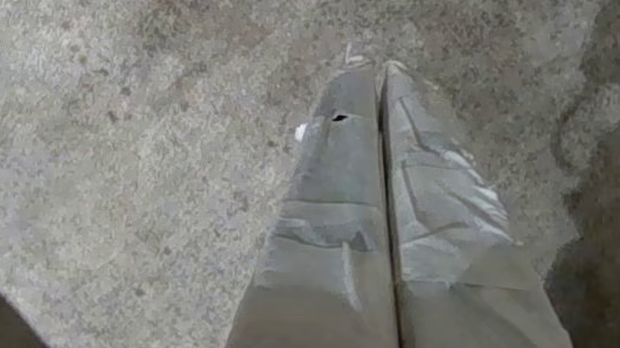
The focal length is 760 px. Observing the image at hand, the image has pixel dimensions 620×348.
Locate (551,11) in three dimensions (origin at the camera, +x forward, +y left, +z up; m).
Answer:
(0.513, -0.165, 0.112)

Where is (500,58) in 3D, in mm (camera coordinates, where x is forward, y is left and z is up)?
(521, -131, 80)

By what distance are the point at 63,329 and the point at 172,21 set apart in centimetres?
24.5

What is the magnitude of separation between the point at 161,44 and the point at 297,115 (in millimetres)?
107

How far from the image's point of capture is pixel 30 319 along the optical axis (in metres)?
0.572

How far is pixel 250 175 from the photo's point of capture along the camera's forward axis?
0.544 meters

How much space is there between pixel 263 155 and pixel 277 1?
0.358 ft

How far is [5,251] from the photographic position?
22.10 inches

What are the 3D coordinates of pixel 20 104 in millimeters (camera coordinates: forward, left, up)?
(538, 208, 50)

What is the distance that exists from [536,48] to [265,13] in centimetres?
18.9

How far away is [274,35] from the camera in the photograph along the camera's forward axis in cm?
52.2

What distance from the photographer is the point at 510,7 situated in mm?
513

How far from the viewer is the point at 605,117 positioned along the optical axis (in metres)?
0.528

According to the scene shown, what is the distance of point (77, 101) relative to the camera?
0.536 m

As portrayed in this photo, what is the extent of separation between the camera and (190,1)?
1.702 feet

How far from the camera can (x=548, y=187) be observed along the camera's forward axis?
0.540 meters

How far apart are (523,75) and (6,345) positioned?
42.9 centimetres

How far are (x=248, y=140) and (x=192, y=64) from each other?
66mm
